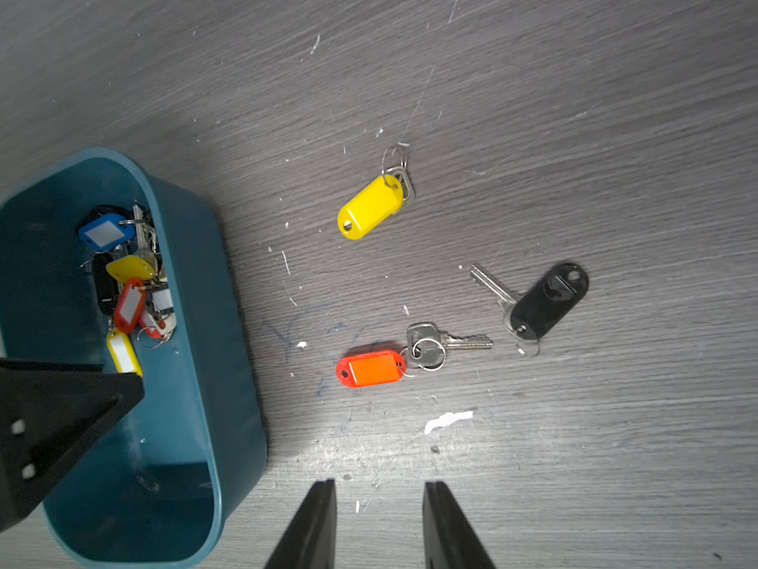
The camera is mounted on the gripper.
**Going straight to the black-fob key at (546,306) from the yellow-tag key at (371,207), does the wrist move toward the image's right or left side?**
Right.

**Should the camera pan left to bring the black-fob key at (546,306) to the centre of the shot?**
No.

